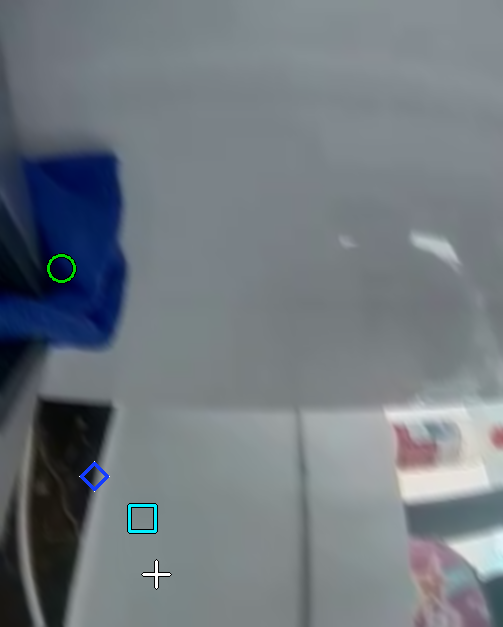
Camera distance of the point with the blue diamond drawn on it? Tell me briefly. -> About 24.1 cm.
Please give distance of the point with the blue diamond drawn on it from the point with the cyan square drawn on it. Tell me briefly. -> I'd say 5.8 cm.
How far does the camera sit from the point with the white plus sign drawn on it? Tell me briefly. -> It's 20.2 cm away.
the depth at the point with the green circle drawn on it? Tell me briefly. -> It's roughly 9.5 cm from the lens.
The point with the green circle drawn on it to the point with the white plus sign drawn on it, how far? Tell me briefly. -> I get 25.3 cm.
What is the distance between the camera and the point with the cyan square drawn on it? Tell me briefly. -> Roughly 23.2 cm.
